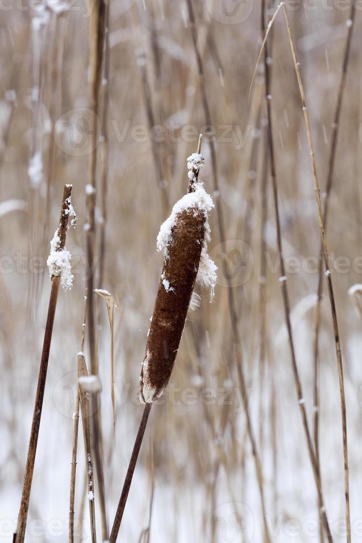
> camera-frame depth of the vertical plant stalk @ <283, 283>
Approx. 68.2 centimeters
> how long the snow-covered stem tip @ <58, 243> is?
Approx. 6.6 centimeters
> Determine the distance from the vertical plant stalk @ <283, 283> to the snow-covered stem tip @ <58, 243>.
Approx. 31.3 centimeters
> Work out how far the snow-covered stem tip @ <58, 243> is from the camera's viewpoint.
Approx. 42.7 centimeters
